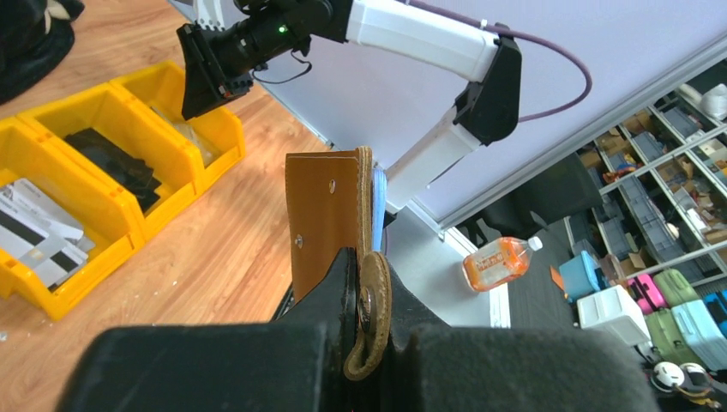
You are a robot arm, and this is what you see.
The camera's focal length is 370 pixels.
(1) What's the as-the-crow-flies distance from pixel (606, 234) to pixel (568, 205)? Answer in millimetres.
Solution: 2589
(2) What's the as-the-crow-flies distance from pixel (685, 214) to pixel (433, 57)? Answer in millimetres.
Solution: 4846
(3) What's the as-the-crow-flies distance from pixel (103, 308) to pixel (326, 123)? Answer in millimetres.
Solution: 649
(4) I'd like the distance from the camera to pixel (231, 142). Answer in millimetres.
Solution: 617
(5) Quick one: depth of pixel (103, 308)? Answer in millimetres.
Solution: 413
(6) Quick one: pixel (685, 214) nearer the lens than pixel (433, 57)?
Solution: no
